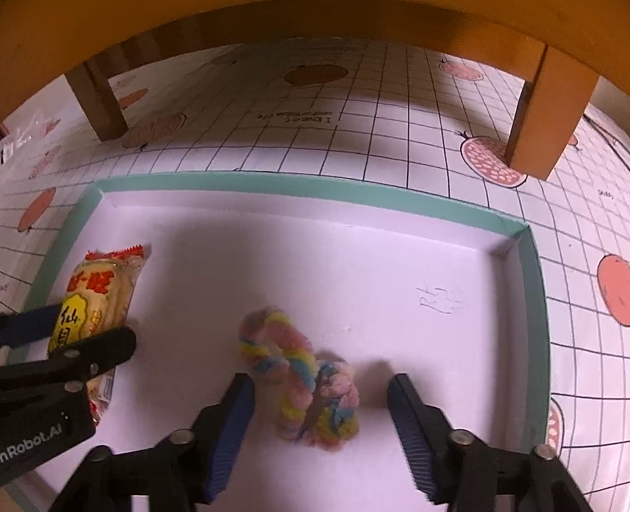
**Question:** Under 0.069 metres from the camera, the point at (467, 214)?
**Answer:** No.

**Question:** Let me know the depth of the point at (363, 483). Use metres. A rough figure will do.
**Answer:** 0.10

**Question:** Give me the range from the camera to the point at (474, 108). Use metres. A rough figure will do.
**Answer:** 0.26

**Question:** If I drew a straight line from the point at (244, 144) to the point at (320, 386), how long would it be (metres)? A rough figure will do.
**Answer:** 0.20

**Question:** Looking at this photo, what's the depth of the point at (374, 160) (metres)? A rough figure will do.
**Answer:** 0.21

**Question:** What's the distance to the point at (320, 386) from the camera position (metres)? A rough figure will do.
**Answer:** 0.10

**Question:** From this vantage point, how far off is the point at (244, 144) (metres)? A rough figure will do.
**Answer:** 0.23

